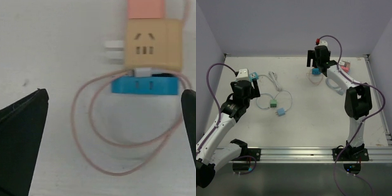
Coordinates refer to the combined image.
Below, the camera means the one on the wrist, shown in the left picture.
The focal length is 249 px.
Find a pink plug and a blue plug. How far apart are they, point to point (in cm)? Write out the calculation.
Pink plug: pixel (145, 1), depth ≈ 25.6 cm
Blue plug: pixel (143, 84), depth ≈ 22.5 cm
Gap in the image plane ≈ 8.4 cm
Depth gap = 25.6 - 22.5 = 3.1 cm
Distance = sqrt(gap in the image plane^2 + depth gap^2) = sqrt(8.4^2 + 3.1^2) = 9.0 cm
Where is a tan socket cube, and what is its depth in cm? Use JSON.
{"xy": [152, 44], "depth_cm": 23.9}
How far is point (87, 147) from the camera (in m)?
0.29
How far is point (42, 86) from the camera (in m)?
0.30
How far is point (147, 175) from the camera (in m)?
0.28
